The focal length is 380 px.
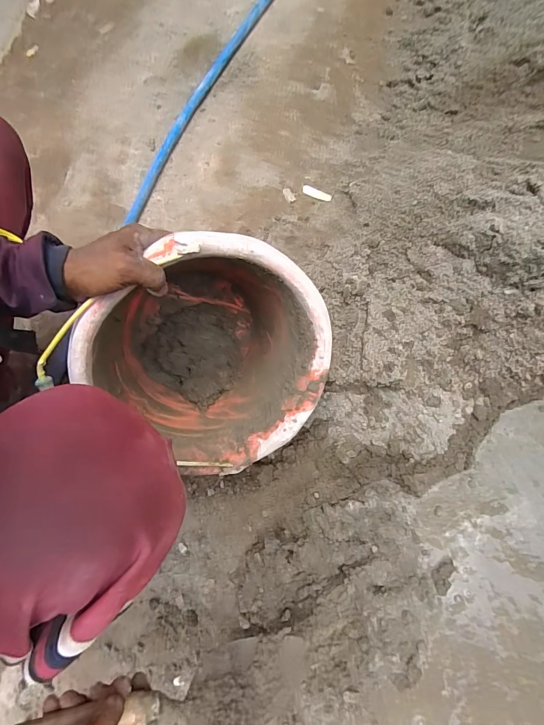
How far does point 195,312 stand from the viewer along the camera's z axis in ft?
1.97

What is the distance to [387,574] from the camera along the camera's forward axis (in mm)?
467

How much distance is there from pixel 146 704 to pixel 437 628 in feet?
1.07

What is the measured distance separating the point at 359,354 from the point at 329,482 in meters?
0.18

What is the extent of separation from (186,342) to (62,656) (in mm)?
431

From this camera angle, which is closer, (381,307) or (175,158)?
(381,307)

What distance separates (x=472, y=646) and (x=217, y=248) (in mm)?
534

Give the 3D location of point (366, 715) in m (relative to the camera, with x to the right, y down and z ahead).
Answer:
(0.110, 0.409, 0.445)

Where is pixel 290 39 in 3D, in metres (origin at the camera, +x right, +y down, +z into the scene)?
(0.040, -0.696, 0.828)

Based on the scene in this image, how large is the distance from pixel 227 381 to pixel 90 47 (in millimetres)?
939

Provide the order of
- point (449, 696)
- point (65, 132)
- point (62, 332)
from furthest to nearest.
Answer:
point (65, 132) → point (449, 696) → point (62, 332)

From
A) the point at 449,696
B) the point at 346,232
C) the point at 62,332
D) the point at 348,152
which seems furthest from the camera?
the point at 348,152

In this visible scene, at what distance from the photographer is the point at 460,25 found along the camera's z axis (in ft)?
2.54

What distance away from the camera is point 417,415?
496mm

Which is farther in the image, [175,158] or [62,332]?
[175,158]

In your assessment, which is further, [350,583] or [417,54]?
[417,54]

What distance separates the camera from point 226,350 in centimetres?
61.2

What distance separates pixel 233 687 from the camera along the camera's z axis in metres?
0.40

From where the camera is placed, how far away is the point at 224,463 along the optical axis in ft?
1.58

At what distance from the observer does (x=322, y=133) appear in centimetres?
76.6

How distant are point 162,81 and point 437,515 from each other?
3.255ft

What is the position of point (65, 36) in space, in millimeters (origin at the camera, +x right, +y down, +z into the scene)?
(-505, -798, 941)

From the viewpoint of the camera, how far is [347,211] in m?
0.69
